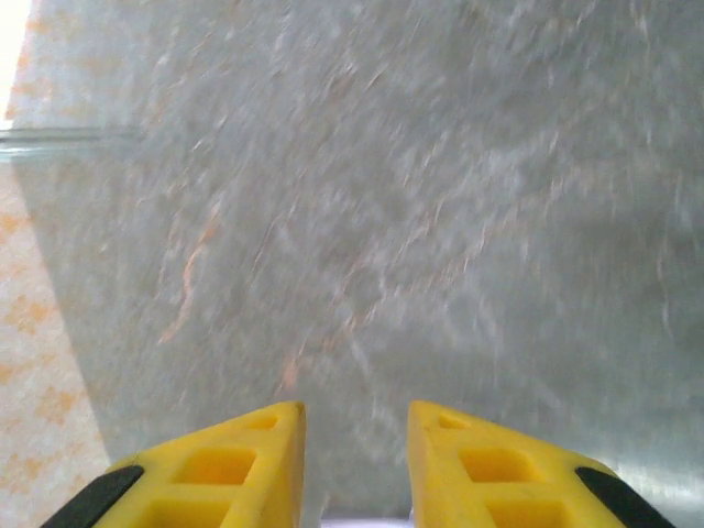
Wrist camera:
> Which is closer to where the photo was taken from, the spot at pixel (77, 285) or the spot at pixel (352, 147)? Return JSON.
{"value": "spot at pixel (352, 147)"}
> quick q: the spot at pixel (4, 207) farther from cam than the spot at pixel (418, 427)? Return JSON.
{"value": true}
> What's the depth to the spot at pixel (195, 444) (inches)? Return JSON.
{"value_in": 2.8}
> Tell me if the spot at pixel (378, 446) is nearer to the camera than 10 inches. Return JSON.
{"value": true}
